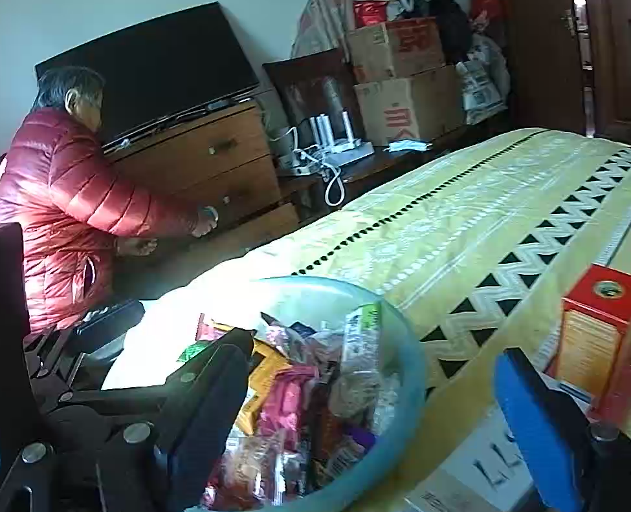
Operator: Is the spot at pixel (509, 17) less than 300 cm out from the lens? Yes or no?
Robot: yes
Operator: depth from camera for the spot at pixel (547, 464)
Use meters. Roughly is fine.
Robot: 0.08
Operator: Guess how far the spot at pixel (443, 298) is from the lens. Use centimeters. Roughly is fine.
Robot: 59
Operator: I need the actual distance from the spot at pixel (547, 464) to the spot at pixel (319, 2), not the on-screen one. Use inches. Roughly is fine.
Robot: 81
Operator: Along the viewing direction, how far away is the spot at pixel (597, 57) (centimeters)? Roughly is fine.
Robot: 145
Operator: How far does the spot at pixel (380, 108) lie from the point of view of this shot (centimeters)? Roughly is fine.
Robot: 171
